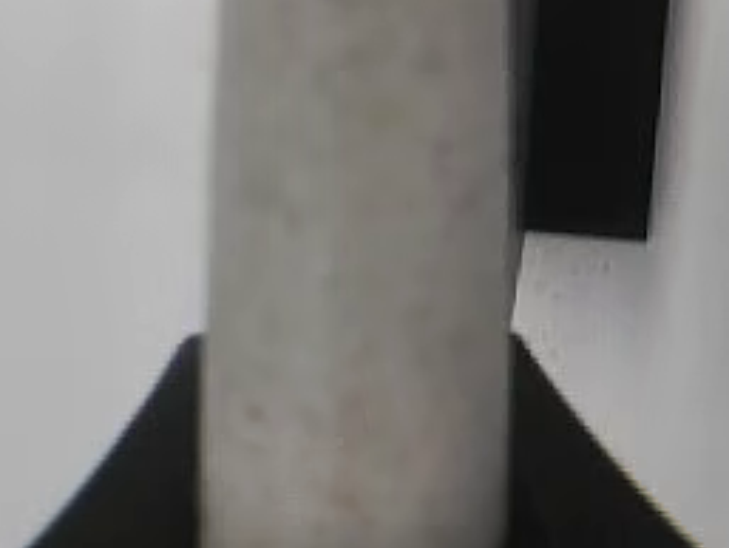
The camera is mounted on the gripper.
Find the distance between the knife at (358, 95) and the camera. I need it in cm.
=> 8.4 cm
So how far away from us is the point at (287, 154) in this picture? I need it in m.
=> 0.085 m
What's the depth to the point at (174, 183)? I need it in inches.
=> 14.3 in
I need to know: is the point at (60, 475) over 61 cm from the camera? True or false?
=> False
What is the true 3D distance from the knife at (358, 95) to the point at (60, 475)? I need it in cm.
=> 32.5 cm
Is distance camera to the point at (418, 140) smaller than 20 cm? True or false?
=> True
